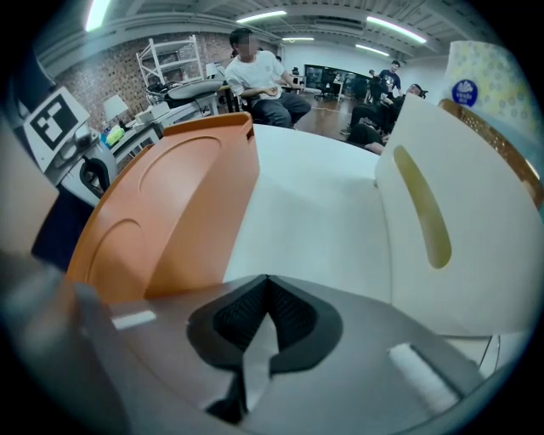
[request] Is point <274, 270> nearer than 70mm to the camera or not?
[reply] No
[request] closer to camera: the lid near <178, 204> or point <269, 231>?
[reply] The lid near <178, 204>
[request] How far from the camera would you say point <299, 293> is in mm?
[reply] 75mm
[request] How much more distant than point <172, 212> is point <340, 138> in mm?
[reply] 1656mm
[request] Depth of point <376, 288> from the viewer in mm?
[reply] 90mm
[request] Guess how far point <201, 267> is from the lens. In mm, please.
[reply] 99mm
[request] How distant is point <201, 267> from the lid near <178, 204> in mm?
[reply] 56mm
